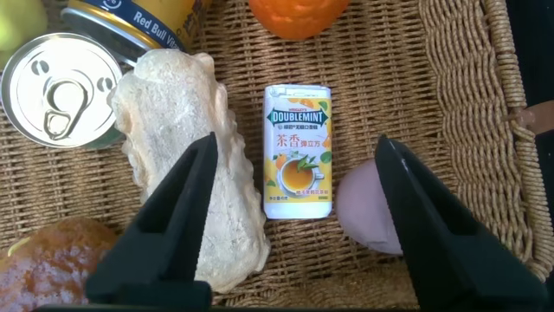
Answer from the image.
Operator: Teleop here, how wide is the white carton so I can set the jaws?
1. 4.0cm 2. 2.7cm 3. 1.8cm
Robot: 1
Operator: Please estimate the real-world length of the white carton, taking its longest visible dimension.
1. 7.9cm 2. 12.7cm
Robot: 1
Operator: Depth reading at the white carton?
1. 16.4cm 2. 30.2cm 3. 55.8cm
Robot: 1
